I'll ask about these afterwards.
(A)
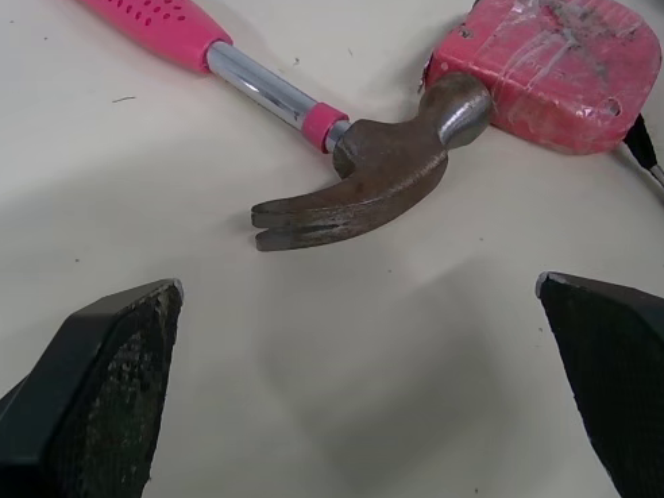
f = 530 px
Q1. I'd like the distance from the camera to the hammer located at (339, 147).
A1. ~12.4 centimeters.

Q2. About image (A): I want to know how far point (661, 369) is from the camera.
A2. ~6.9 centimeters.

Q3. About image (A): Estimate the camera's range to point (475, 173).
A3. ~13.7 centimeters.

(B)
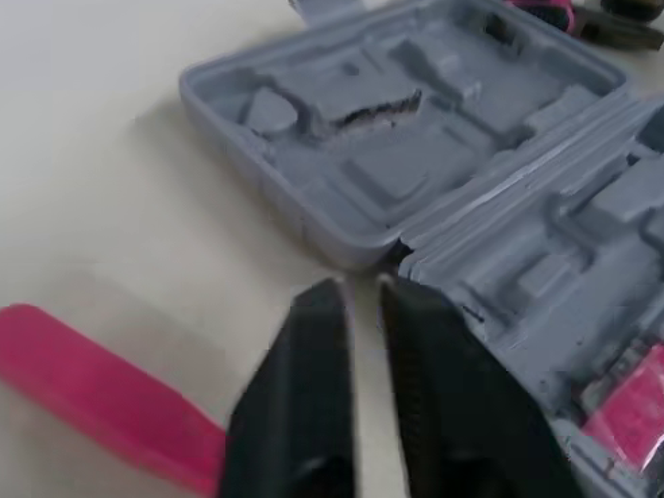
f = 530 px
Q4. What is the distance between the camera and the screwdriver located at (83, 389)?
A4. ~13.1 centimeters.

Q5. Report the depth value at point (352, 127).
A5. ~22.7 centimeters.

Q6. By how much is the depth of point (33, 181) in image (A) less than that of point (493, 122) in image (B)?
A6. 11.6 centimeters.

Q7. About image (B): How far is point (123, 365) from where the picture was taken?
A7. ~13.6 centimeters.

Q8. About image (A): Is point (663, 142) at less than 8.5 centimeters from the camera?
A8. No.

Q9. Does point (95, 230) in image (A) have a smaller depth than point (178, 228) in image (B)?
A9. Yes.

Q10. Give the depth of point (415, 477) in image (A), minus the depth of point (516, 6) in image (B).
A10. -21.3 centimeters.

